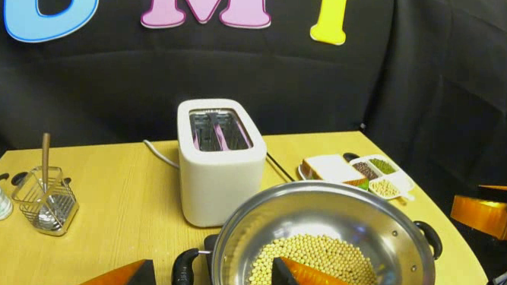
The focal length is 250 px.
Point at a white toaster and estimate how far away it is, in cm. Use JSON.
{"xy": [218, 135], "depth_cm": 36.6}
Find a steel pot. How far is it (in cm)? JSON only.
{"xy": [333, 210], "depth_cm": 29.6}
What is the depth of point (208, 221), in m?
0.372
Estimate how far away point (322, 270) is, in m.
0.254
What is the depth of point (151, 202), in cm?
44.0
